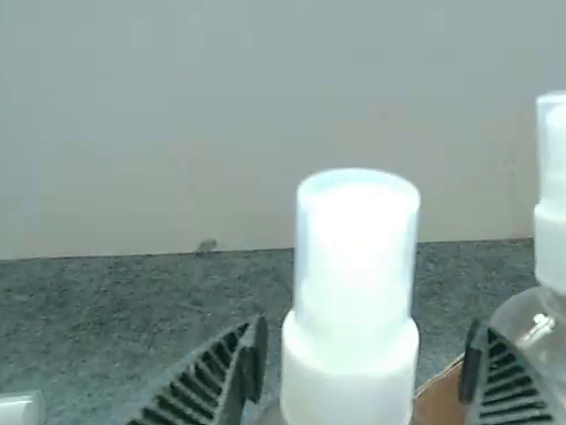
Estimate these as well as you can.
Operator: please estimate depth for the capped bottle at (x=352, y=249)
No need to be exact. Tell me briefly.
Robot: The capped bottle at (x=352, y=249) is at a depth of 3 in.
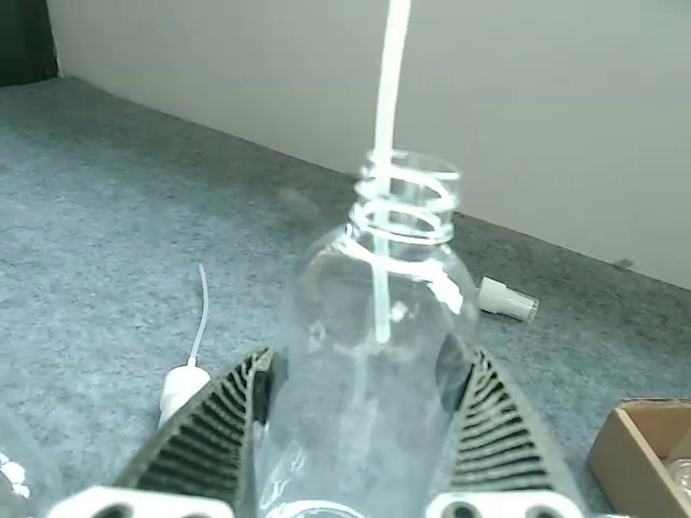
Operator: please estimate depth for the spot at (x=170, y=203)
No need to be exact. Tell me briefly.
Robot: The spot at (x=170, y=203) is at a depth of 17 in.
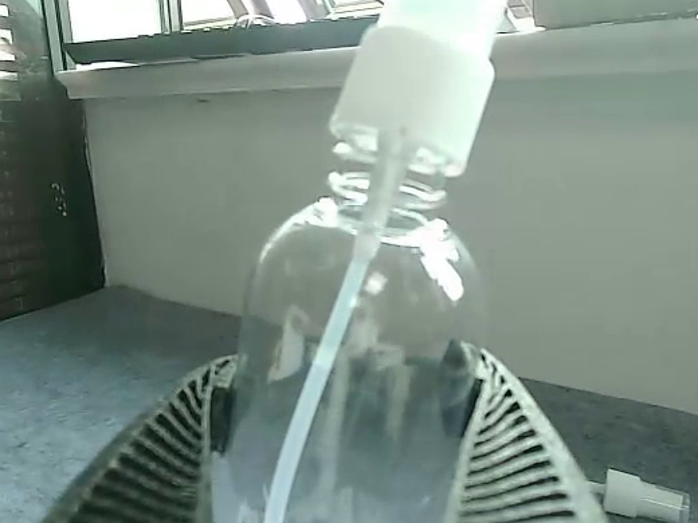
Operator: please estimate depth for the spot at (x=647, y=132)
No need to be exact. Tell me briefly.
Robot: The spot at (x=647, y=132) is at a depth of 16 in.
